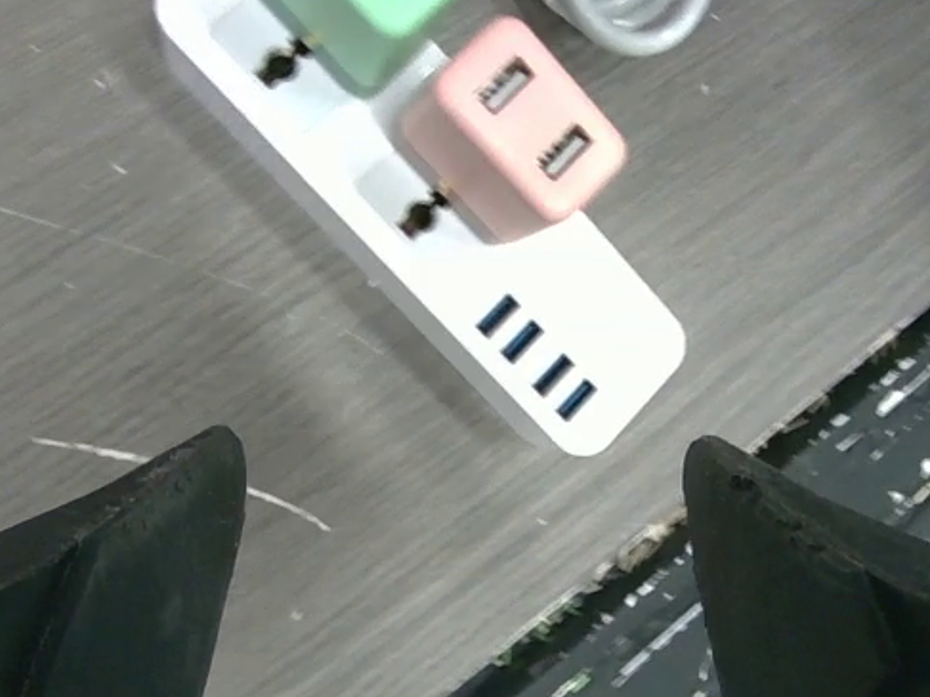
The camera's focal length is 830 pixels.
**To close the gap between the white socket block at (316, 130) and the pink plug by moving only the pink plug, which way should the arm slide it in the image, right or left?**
Left

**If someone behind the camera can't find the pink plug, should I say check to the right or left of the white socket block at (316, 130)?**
Right

